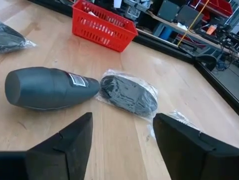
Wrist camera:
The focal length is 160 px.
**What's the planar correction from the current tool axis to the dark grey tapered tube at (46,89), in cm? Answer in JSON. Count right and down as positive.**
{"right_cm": -7.0, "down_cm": -0.1}

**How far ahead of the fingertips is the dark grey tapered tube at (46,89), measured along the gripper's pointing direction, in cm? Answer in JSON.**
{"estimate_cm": 5.4}

